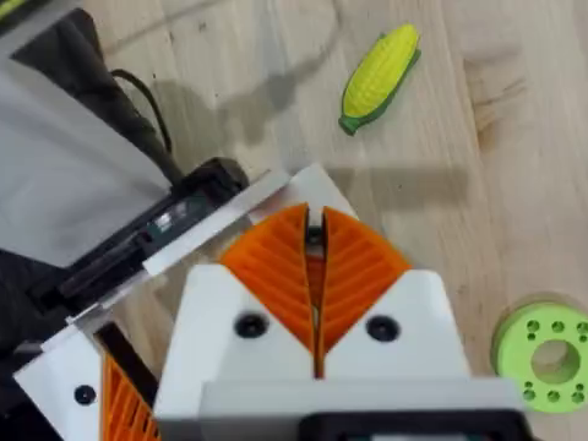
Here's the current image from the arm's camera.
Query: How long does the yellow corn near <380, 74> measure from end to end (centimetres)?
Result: 9.4
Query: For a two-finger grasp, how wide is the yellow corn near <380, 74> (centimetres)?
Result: 3.5
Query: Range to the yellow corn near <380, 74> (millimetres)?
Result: 333
